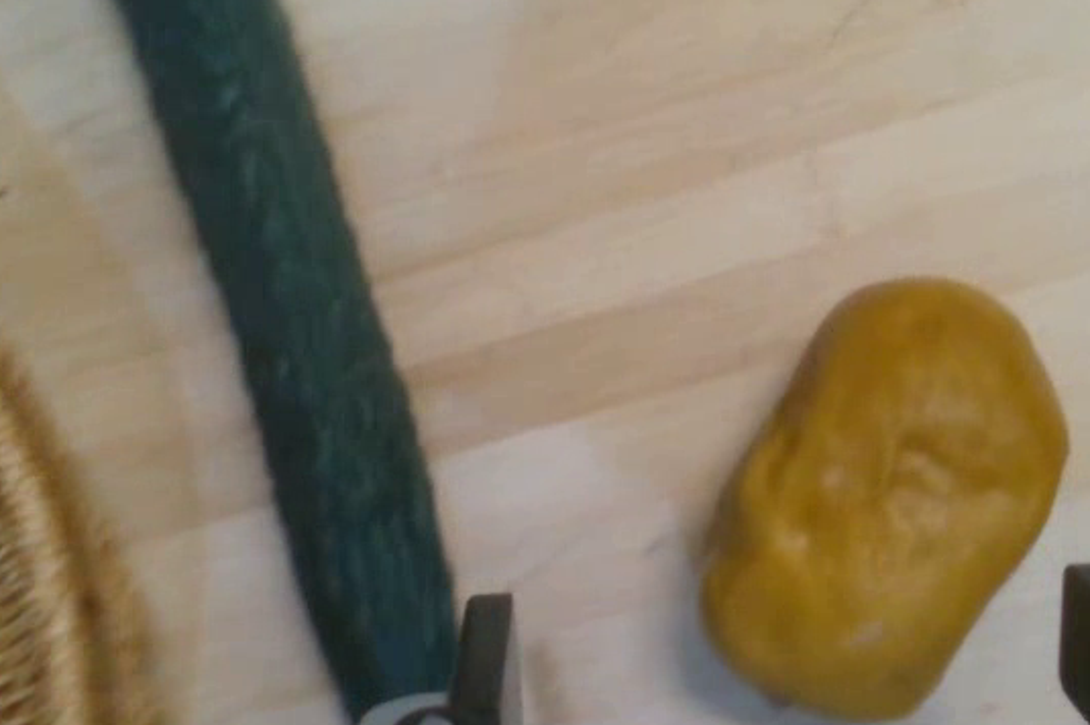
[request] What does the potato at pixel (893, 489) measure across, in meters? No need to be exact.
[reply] Roughly 0.06 meters.
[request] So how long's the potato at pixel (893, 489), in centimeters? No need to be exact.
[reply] Roughly 9 centimeters.
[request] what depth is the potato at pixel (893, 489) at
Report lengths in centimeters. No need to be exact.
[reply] Roughly 24 centimeters.
